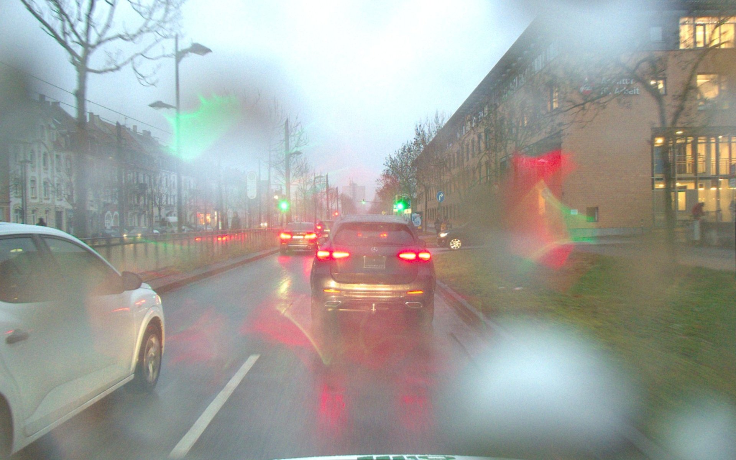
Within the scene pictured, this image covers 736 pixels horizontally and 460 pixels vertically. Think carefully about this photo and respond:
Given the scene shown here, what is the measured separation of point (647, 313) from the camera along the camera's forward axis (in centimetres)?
851

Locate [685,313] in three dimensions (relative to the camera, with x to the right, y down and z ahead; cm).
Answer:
(433, 115, 859)

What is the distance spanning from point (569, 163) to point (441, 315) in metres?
32.9

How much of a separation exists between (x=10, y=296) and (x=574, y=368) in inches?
188

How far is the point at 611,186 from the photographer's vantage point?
38.8 m

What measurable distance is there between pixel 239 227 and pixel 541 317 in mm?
20732

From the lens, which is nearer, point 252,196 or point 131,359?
point 131,359

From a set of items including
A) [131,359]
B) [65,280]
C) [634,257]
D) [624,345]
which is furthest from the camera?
[634,257]

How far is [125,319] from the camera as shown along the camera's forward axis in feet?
16.0

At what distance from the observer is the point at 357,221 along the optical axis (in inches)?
331

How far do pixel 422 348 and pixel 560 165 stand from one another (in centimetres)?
3993

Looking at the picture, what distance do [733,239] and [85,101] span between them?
20.2 m

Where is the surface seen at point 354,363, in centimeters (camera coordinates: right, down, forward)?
(-26, 173, 820)

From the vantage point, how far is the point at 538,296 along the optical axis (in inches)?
429

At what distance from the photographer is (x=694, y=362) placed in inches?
228

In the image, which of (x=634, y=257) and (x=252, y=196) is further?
(x=252, y=196)

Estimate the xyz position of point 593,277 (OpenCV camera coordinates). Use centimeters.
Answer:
(457, 102, 1290)

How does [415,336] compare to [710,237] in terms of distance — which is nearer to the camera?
[415,336]

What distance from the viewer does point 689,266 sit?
13.6 m

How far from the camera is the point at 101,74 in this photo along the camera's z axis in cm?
1284

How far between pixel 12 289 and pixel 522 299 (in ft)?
27.9

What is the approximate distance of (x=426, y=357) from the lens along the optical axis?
8.24 metres

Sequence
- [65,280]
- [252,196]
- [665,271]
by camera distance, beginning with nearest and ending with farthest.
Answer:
1. [65,280]
2. [665,271]
3. [252,196]
